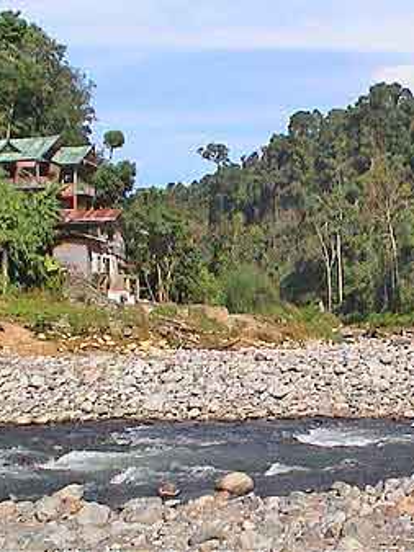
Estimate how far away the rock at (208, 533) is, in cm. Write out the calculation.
Edge pixels: (187, 541), (224, 533)
Real size ≈ 30.7 cm
Apparent size = √((224 - 187)² + (541 - 533)²) = 38 px
Focal length ≈ 970 px
Distance = focal length × real size / apparent size = 970 × 30.7 / 38 = 783.7 cm
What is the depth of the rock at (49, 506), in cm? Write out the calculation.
Edge pixels: (35, 507), (62, 507)
Real size ≈ 25.6 cm
Apparent size = 62 - 35 = 27 px
Distance = focal length × real size / apparent size = 970 × 25.6 / 27 = 919.7 cm
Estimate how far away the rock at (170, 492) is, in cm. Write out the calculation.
Edge pixels: (157, 491), (180, 491)
Real size ≈ 25.6 cm
Apparent size = 180 - 157 = 23 px
Distance = focal length × real size / apparent size = 970 × 25.6 / 23 = 1079.7 cm
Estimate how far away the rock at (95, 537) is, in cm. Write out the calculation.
Edge pixels: (81, 534), (110, 534)
Real size ≈ 24.4 cm
Apparent size = 110 - 81 = 29 px
Distance = focal length × real size / apparent size = 970 × 24.4 / 29 = 816.1 cm
